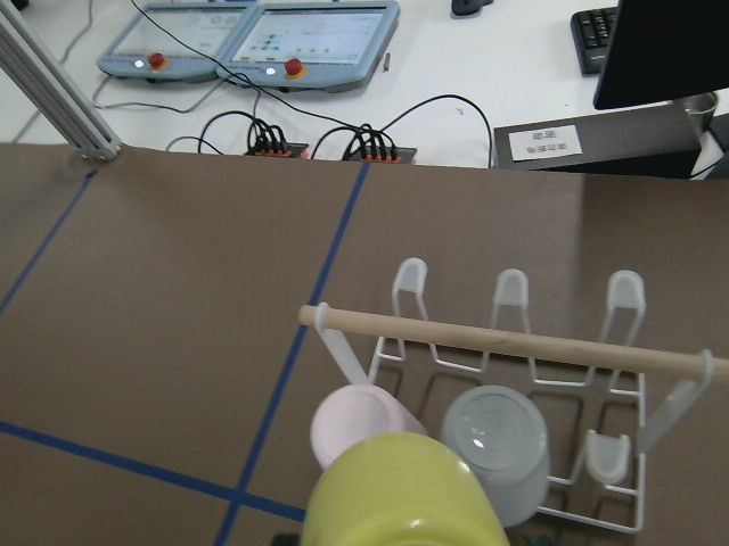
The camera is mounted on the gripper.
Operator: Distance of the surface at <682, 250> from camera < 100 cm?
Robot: yes
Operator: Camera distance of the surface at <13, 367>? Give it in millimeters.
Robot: about 594 mm
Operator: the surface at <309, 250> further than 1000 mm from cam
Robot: no
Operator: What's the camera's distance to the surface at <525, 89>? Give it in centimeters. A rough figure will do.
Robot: about 81 cm
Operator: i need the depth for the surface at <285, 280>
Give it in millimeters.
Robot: about 581 mm
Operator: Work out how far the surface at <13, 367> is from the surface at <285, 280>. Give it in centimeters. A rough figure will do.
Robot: about 33 cm
